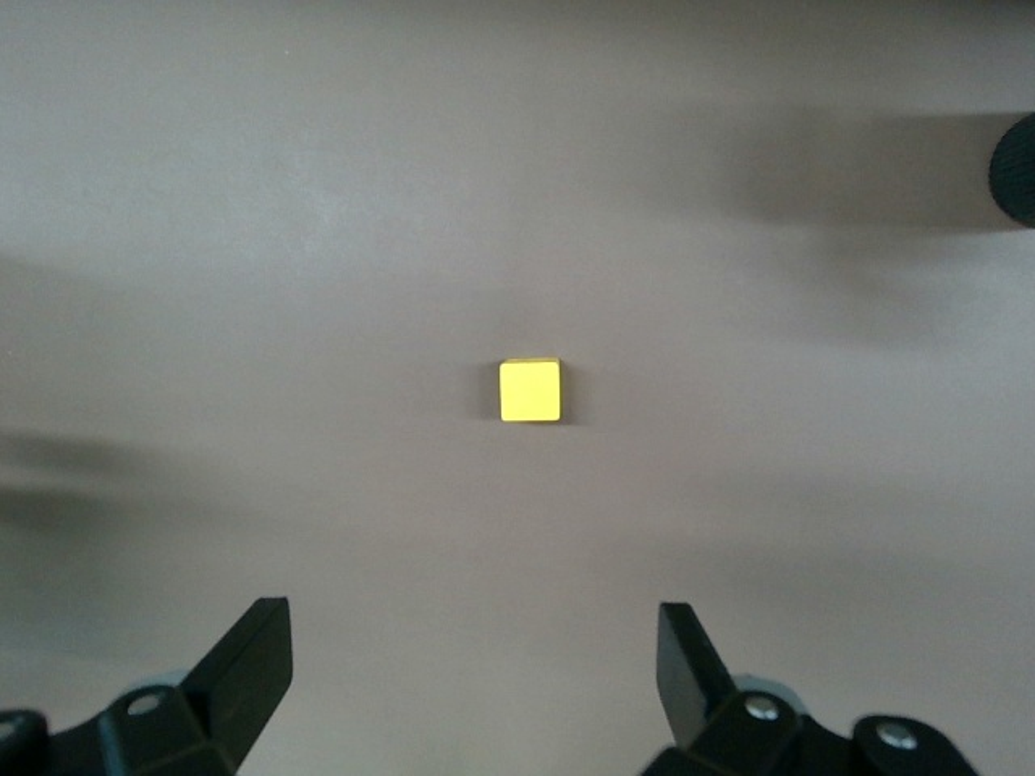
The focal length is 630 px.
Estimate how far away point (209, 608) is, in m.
0.639
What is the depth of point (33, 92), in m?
0.579
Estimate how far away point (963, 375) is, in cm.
55.1
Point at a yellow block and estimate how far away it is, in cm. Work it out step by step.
Pixel: (529, 380)
Edge pixels: (530, 359), (530, 421)
Span in pixels = 421 - 359 = 62 px
True span: about 5.2 cm
Distance = focal length * true span / span in pixels = 630 * 5.2 / 62 = 52.8 cm
